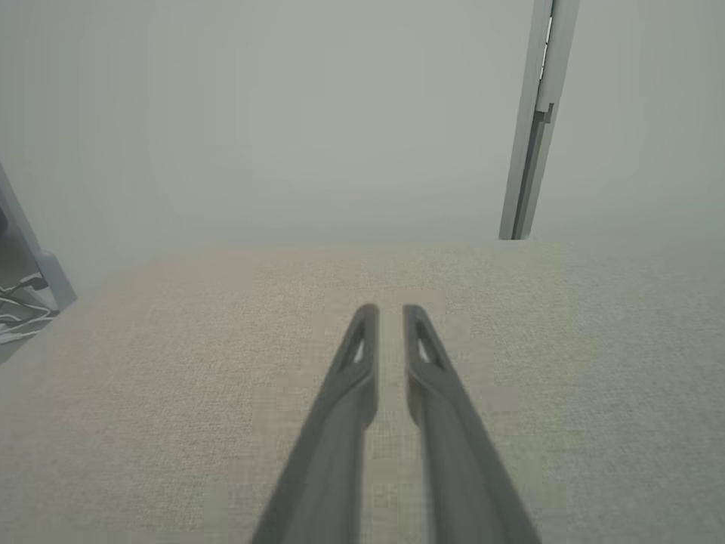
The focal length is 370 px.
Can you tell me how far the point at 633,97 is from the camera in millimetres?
628

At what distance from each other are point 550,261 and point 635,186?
1.594 feet

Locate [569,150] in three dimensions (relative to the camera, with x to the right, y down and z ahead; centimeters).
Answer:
(39.8, -23.5, 68.2)

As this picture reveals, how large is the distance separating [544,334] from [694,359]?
110 millimetres

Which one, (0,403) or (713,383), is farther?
(0,403)

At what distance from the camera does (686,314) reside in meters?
0.29

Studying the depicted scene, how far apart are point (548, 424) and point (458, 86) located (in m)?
0.60

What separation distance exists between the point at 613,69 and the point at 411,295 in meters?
0.61

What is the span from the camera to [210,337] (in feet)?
1.04

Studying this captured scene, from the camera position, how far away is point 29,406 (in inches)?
10.67

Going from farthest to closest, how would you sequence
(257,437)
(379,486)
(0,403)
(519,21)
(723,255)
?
1. (519,21)
2. (723,255)
3. (0,403)
4. (257,437)
5. (379,486)

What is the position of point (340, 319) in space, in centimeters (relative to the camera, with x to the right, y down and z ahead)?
(-1.9, 4.1, 32.4)

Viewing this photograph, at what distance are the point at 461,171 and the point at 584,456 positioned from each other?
0.60 meters

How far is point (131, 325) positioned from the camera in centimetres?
34.9

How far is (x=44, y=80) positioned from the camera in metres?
0.66

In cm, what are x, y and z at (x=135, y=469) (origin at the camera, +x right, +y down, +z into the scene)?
(-13.1, 11.4, 21.6)

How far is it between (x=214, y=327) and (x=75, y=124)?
24.24 inches

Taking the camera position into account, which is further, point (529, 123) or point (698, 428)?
point (529, 123)

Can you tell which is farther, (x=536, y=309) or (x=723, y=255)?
(x=723, y=255)

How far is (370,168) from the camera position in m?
0.71

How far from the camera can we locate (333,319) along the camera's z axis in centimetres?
32.5

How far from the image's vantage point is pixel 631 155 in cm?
67.3

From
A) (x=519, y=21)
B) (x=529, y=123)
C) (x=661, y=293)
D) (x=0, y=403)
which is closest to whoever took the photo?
(x=0, y=403)
